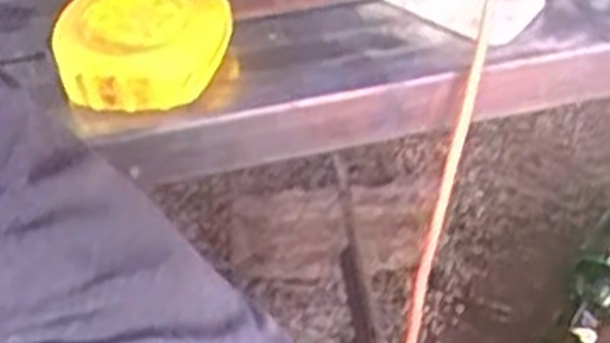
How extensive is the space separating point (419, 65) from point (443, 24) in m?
0.031

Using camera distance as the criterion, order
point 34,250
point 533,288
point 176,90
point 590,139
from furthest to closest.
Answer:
point 590,139, point 533,288, point 176,90, point 34,250

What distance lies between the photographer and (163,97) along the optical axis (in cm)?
58.6

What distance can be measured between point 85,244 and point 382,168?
0.788m

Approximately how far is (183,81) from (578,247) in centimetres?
52.0

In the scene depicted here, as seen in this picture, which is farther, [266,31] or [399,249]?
[399,249]

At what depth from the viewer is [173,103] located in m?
0.591

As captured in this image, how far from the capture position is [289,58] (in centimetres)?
62.2

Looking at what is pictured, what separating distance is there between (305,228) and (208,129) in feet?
1.371

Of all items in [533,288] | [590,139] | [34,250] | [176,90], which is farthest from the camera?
[590,139]

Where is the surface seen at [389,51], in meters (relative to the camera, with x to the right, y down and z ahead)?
(0.048, -0.068, 0.625)

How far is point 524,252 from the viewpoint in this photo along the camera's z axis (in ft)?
3.328

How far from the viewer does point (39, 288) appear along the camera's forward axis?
0.324 meters

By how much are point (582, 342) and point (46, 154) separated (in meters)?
0.651

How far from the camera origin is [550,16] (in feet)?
2.074

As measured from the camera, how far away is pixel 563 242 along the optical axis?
100.4cm

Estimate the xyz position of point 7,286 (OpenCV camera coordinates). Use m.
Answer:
(-0.082, 0.032, 0.318)

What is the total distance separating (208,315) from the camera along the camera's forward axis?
0.397m

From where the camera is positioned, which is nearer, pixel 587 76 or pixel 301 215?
pixel 587 76

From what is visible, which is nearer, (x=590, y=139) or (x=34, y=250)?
(x=34, y=250)

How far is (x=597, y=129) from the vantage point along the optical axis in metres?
1.145

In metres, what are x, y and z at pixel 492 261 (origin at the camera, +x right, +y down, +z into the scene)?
(0.174, 0.083, 1.020)

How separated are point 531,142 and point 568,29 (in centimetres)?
53.1
